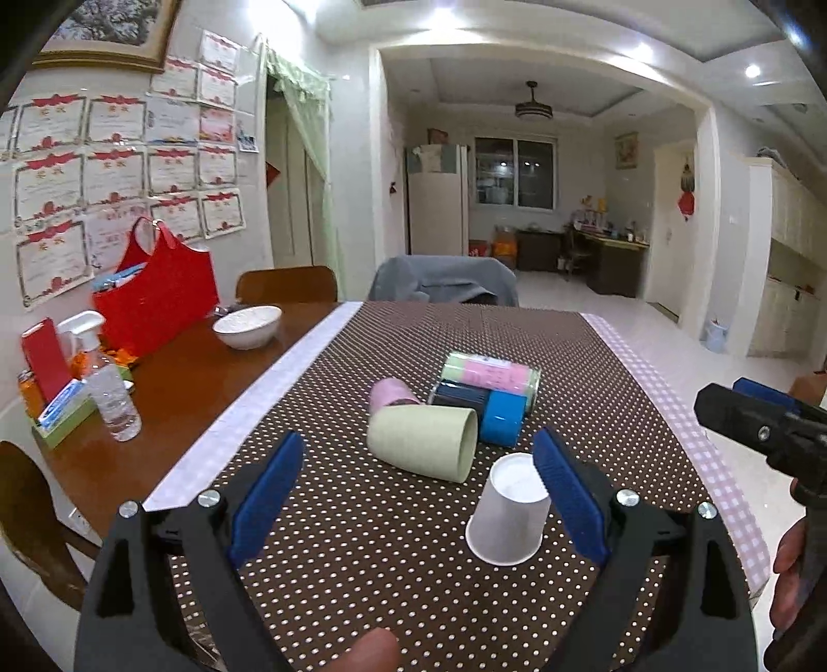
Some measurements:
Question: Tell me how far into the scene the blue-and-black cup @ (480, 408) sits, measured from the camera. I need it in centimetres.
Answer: around 34.8cm

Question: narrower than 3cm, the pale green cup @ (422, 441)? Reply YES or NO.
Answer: NO

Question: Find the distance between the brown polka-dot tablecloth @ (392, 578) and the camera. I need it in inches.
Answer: around 8.5in

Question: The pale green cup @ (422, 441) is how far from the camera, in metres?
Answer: around 0.294m

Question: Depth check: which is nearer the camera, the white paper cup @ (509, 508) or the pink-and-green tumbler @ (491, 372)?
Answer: the white paper cup

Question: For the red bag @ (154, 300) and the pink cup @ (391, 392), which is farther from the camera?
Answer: the red bag

